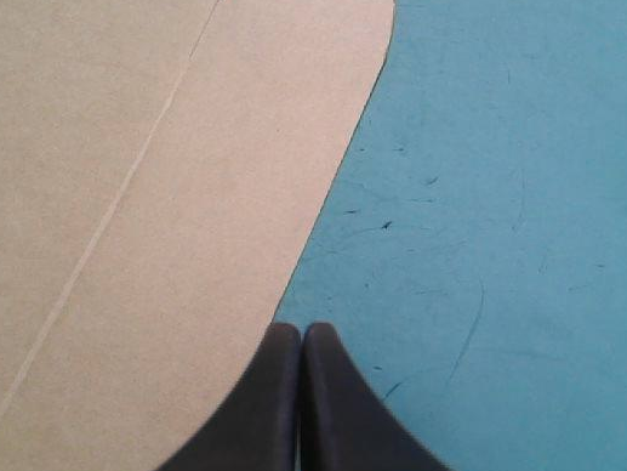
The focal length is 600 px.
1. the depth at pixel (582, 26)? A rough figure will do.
33 cm
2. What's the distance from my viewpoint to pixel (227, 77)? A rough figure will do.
33 cm
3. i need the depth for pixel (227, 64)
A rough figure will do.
33 cm
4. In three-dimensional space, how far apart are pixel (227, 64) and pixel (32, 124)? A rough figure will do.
11 cm
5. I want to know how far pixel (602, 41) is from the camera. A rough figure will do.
33 cm
